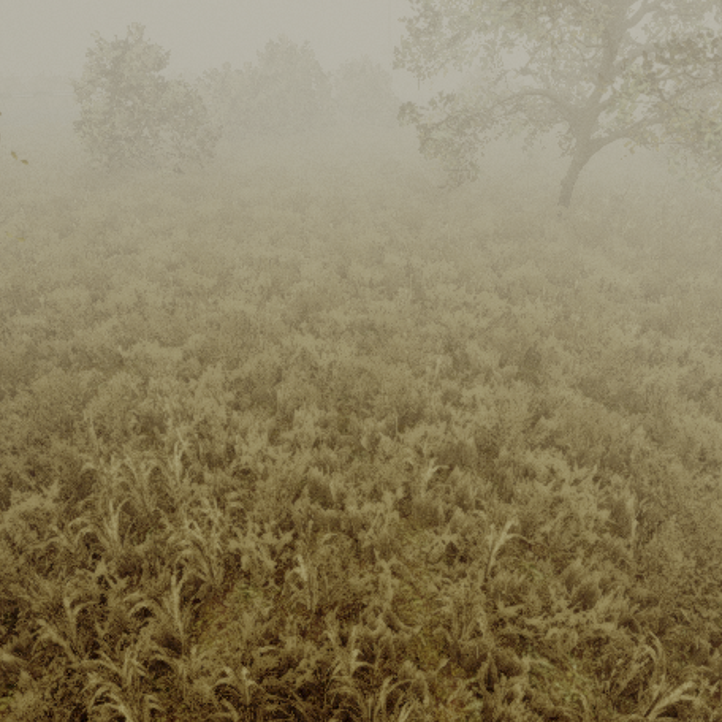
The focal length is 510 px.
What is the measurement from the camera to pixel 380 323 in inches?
277

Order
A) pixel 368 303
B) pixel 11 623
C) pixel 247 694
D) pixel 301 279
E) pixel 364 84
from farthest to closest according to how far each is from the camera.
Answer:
pixel 364 84
pixel 301 279
pixel 368 303
pixel 11 623
pixel 247 694

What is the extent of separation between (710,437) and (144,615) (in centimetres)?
524

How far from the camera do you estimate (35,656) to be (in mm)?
3204

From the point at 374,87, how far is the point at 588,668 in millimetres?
23897

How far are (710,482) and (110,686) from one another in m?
4.84

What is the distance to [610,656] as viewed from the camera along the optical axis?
3283 millimetres

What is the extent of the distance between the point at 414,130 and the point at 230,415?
71.4 feet

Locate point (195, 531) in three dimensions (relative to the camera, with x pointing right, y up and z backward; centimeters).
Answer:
(-124, -129, -379)

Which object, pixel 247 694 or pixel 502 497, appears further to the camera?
pixel 502 497

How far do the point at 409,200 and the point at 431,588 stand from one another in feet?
37.0

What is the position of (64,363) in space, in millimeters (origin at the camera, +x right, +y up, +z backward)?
(-3933, -43, -6797)

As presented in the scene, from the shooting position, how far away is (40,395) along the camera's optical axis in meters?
5.12

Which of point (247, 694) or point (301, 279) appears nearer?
point (247, 694)

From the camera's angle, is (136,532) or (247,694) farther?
(136,532)

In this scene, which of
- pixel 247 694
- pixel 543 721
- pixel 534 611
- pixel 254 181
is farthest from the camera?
pixel 254 181

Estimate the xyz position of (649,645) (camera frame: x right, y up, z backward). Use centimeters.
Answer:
(178, -175, -303)

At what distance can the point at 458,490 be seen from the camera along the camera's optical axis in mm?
4568

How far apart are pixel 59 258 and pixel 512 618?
927 centimetres

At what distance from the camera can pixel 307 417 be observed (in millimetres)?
4980

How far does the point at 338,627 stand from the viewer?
3407mm

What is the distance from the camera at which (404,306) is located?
8.11m

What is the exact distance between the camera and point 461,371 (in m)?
6.77
